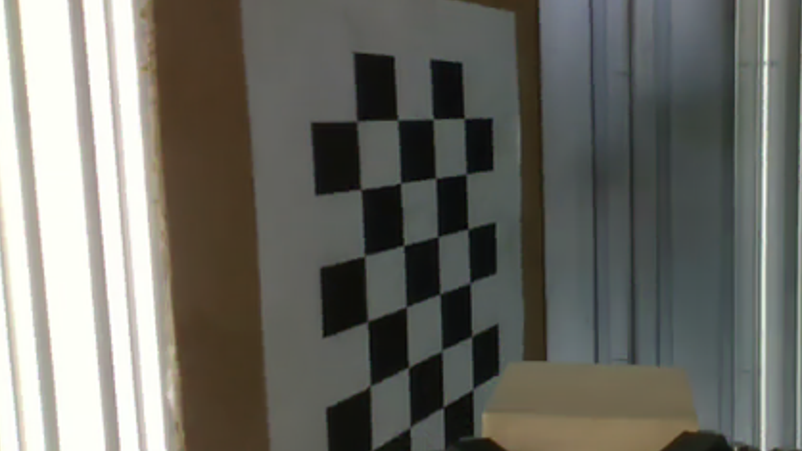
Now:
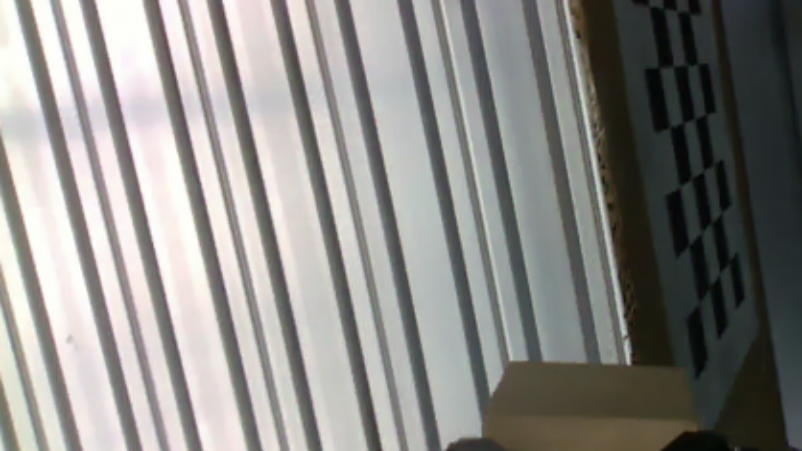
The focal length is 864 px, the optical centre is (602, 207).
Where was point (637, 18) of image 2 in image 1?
[326, 209]
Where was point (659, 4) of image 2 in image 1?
[388, 177]
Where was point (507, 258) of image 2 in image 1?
hidden
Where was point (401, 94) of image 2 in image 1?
hidden
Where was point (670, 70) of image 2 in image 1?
[392, 251]
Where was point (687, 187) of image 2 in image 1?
[393, 379]
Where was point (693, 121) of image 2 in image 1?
[435, 297]
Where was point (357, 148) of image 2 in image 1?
[140, 237]
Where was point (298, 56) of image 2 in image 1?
[91, 133]
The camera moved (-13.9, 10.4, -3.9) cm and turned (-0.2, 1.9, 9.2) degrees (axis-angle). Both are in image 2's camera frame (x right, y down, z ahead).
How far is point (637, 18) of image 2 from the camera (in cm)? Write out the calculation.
Same point in image 1: (326, 209)
Lens distortion: small
Corrected for the turn = (326, 209) rotated by (0.2, -1.9, -9.2) degrees = (298, 253)
Parallax in x = 298 - 637 = -339 px
Pixels from centre = 298 - 602 = -304 px
Depth = (focal length · move right - pixels from centre · move ahead) / parallax = (864 · (-13.9) - (-304) · (-3.9)) / (-339) = (-12009.6 - 1185.6) / (-339) = -13195.2 / (-339) = 38.9 cm
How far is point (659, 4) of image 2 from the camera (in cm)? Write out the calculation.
Same point in image 1: (388, 177)
Lens distortion: small
Corrected for the turn = (388, 177) rotated by (0.2, -1.9, -9.2) degrees = (355, 211)
Parallax in x = 355 - 659 = -304 px
Pixels from centre = 355 - 602 = -247 px
Depth = (focal length · move right - pixels from centre · move ahead) / parallax = (864 · (-13.9) - (-247) · (-3.9)) / (-304) = (-12009.6 - 963.3) / (-304) = -12972.9 / (-304) = 42.7 cm
